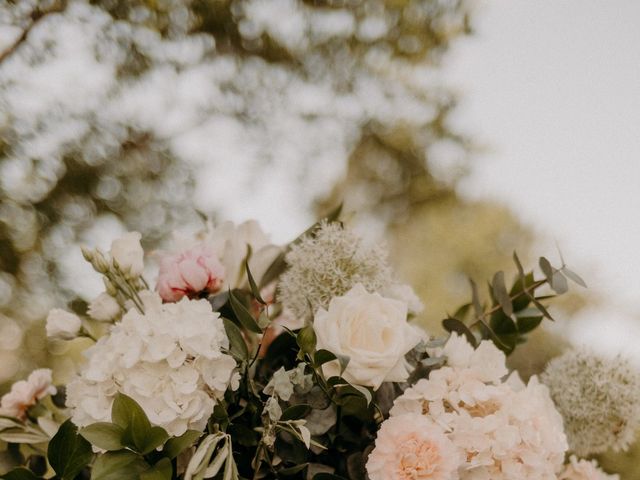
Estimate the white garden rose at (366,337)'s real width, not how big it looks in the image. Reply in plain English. I'd estimate 0.098 m.
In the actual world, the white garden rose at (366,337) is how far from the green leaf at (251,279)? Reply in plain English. My estimate is 0.118 m.
